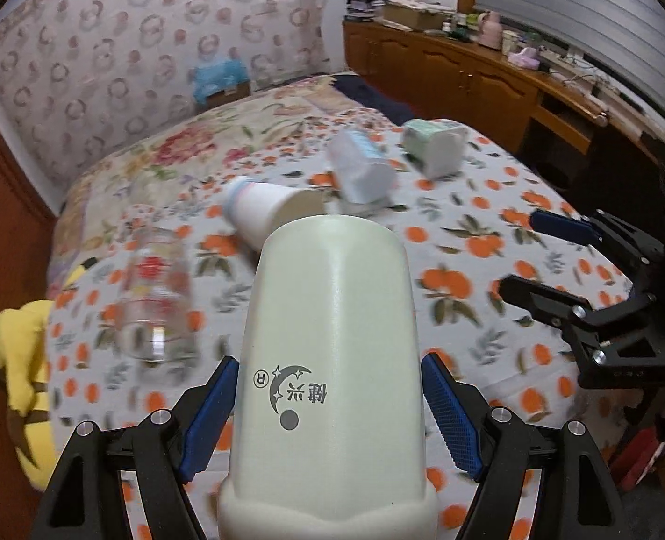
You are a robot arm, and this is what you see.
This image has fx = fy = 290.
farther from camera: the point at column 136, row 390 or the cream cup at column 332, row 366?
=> point at column 136, row 390
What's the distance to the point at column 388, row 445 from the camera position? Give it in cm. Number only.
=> 7.4
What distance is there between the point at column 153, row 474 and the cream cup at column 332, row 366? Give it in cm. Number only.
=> 6.1
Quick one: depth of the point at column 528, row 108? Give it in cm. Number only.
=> 89.7
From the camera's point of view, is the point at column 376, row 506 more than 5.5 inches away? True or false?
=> False
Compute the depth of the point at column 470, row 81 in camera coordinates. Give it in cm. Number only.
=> 108.5
